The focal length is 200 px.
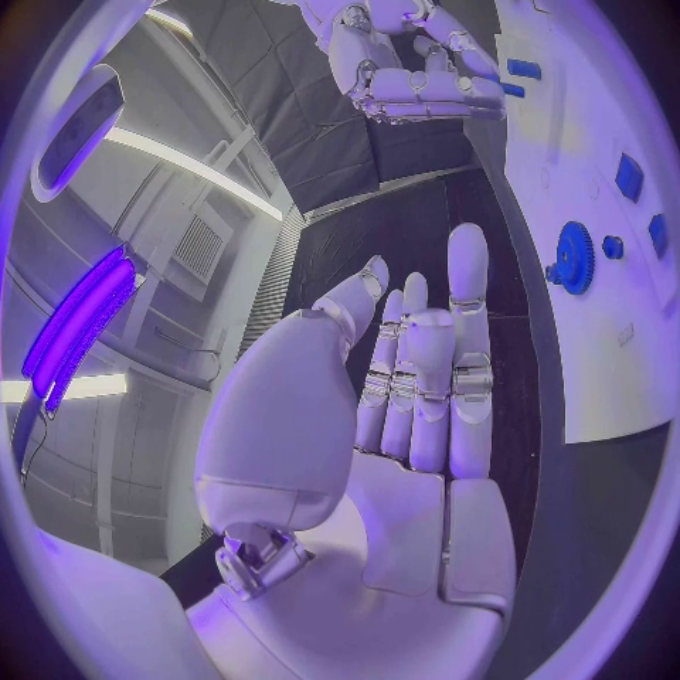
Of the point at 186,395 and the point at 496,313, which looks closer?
the point at 496,313

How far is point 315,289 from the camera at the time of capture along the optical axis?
121.8cm

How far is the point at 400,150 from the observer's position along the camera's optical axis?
99.6 centimetres

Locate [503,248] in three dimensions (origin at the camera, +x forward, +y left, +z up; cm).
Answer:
(73.7, -82.5, 38.4)

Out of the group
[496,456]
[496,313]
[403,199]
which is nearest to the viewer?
[496,456]

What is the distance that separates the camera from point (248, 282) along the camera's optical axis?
1.77 m

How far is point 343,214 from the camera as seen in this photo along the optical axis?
1356mm

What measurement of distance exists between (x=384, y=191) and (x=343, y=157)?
36.9 cm

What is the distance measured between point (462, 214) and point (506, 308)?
50.7 centimetres

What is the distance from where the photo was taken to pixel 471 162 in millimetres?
942

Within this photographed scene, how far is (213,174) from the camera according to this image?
1098mm

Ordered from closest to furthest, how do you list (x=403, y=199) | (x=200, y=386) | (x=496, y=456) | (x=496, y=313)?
1. (x=496, y=456)
2. (x=496, y=313)
3. (x=403, y=199)
4. (x=200, y=386)

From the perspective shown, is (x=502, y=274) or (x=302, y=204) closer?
(x=502, y=274)

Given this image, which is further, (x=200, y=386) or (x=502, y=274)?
(x=200, y=386)

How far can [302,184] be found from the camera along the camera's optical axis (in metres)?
1.22

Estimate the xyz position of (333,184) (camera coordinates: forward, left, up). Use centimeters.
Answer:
(122.1, 6.5, 91.4)

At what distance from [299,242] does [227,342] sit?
3.303 feet

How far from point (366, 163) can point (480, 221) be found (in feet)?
2.55

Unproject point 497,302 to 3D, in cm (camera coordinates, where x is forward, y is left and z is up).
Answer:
(69.9, -70.5, 14.4)

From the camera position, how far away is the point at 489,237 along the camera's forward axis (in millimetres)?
782

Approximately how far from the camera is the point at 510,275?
696 millimetres

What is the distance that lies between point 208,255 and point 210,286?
255 millimetres

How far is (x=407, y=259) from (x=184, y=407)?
78.61 inches
